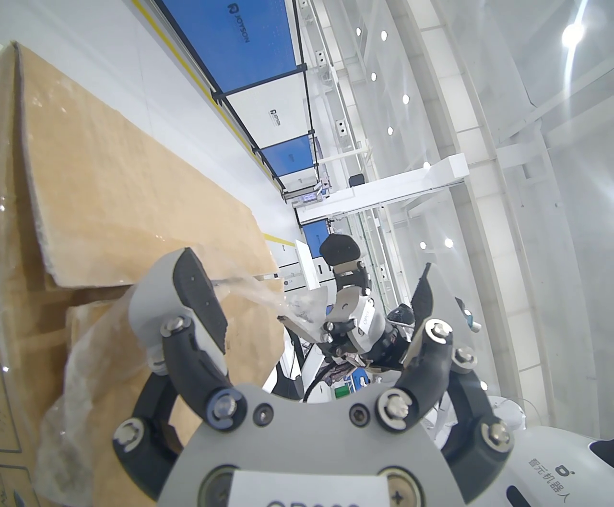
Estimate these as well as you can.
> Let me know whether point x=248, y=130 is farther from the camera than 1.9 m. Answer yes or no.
Yes.
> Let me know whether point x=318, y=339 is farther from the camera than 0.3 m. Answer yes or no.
No.
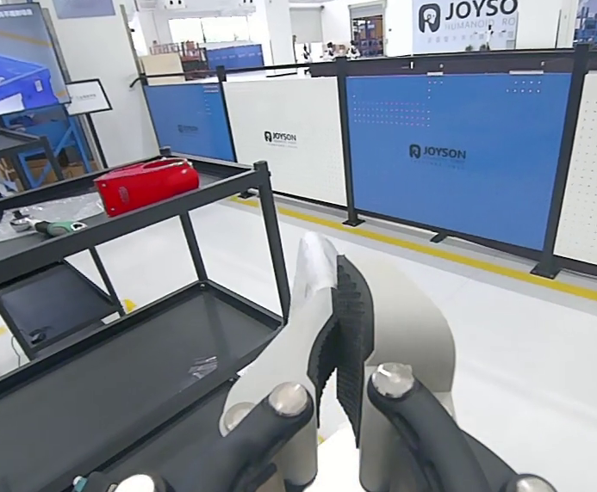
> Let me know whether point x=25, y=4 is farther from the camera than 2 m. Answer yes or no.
Yes.
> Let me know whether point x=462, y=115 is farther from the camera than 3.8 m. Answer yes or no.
No.
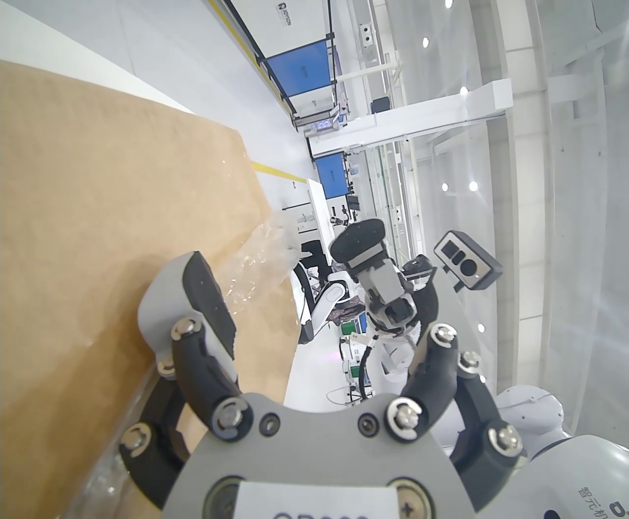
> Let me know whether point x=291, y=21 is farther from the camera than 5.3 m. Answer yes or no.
No.
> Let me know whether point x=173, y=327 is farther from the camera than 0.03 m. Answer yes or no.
Yes.
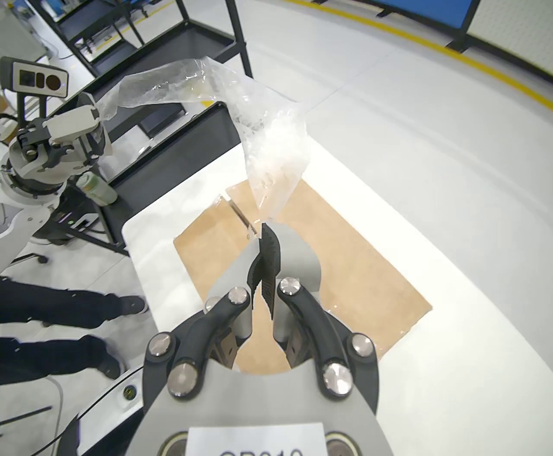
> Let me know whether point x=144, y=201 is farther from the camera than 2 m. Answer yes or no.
No.
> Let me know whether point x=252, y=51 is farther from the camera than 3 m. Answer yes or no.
No.
